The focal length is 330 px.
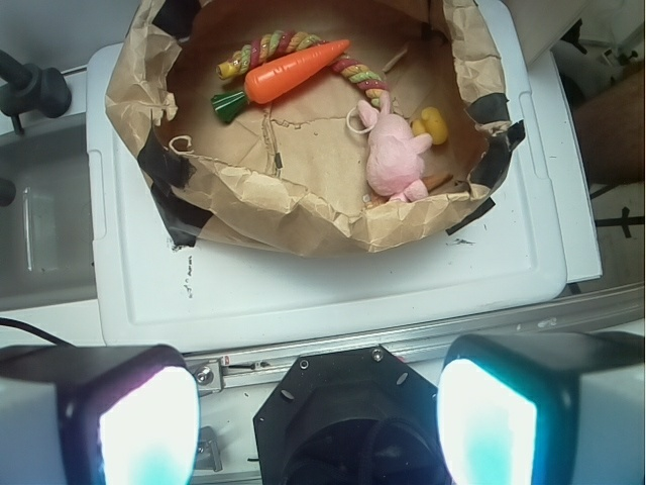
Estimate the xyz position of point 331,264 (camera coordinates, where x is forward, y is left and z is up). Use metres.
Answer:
(0.281, -0.021, -0.014)

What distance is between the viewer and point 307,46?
0.924 feet

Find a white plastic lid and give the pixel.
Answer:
(333, 283)

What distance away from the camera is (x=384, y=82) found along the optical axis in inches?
10.89

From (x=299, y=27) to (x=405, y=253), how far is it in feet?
0.722

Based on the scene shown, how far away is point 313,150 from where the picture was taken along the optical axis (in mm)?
283

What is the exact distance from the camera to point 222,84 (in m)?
0.289

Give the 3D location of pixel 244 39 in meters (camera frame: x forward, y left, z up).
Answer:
(0.287, 0.055, 0.184)

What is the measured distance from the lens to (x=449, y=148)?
0.266 meters

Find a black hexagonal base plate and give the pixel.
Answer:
(343, 399)

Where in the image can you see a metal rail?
(424, 341)

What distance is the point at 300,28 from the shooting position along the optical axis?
0.288m

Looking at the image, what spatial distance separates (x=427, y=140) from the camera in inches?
10.29

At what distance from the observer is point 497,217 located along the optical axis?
0.936ft
